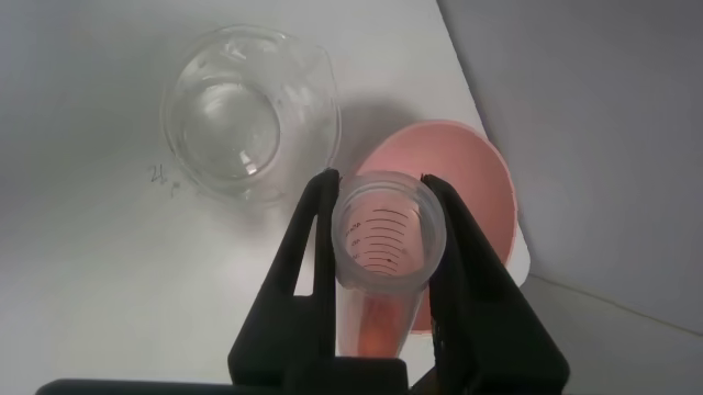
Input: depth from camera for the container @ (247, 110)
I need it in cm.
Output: 25.6
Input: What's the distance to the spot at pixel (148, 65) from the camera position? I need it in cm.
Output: 22.8
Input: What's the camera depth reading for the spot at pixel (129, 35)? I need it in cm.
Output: 22.2
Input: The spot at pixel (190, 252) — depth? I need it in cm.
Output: 25.1
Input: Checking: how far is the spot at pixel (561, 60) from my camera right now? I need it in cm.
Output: 25.2
